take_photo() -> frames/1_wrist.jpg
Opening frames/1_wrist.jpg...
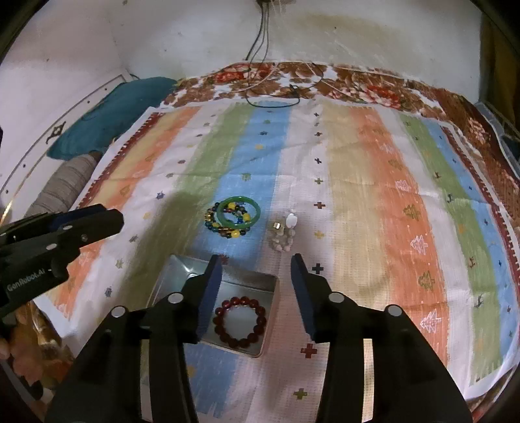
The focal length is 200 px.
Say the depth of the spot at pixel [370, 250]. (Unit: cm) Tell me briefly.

The camera is 26.6 centimeters from the spot at pixel [370, 250].

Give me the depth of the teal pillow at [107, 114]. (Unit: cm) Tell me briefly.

57.8 centimeters, roughly.

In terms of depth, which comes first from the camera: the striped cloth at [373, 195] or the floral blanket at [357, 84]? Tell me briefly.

The striped cloth, it seems.

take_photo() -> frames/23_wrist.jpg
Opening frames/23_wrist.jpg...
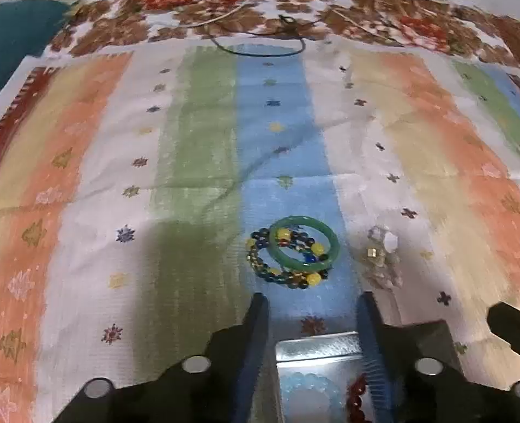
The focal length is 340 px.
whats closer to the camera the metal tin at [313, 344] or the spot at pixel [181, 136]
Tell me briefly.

The closer one is the metal tin at [313, 344].

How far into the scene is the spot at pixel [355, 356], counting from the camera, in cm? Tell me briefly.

About 26.5 centimeters.

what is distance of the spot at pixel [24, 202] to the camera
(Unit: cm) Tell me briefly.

Close to 37.2 centimeters.

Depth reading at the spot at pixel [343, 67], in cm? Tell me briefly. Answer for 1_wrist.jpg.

Estimated at 65.4 centimeters.

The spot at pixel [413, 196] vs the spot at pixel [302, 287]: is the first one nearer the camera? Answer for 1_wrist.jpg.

no

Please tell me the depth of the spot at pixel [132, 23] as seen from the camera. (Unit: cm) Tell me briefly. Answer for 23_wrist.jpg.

The camera is 68.4 centimeters from the spot at pixel [132, 23].

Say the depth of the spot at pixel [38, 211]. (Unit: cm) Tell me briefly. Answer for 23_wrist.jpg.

Its depth is about 36.2 centimeters.

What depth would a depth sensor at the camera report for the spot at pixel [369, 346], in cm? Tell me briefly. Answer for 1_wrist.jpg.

It's roughly 18.1 centimeters from the lens.

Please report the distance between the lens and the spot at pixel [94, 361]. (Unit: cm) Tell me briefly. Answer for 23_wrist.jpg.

25.5 centimeters from the camera.

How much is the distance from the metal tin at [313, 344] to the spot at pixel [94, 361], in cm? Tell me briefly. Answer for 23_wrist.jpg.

19.6 centimeters

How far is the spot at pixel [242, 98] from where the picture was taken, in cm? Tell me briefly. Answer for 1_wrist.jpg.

Depth: 65.9 centimeters.

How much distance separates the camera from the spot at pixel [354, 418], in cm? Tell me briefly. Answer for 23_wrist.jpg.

The camera is 23.2 centimeters from the spot at pixel [354, 418].

